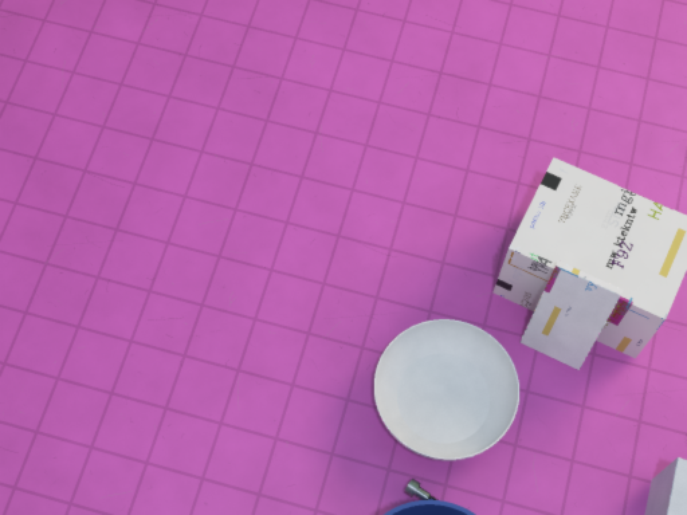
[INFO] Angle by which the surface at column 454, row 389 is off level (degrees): 0
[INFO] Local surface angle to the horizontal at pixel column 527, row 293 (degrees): 90
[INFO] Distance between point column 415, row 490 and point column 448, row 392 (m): 0.081
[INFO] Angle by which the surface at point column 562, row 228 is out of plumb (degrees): 90
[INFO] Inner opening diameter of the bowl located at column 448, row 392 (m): 0.104
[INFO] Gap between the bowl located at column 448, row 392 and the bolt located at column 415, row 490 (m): 0.018
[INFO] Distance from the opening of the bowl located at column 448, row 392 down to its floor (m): 0.025
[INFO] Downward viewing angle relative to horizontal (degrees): 66
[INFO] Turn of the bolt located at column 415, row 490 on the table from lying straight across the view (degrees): 34
